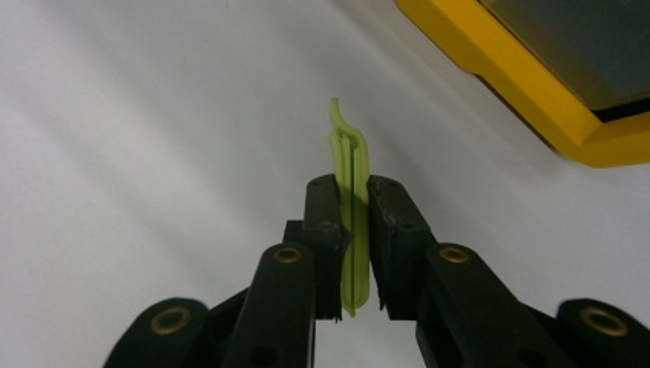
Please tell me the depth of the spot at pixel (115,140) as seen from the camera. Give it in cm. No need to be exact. From the viewpoint of this photo, the spot at pixel (115,140) is 17 cm away.
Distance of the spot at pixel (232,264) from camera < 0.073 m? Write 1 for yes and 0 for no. 0
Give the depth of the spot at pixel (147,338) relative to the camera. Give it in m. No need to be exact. Seen from the camera, the spot at pixel (147,338) lies at a depth of 0.05 m.
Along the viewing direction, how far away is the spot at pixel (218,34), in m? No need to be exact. From where the picture was taken, the spot at pixel (218,34) is about 0.17 m away.
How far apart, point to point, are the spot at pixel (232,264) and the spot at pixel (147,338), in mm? The spot at pixel (232,264) and the spot at pixel (147,338) sit about 120 mm from each other.
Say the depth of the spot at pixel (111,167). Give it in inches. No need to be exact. The spot at pixel (111,167) has a depth from the camera of 7 in.
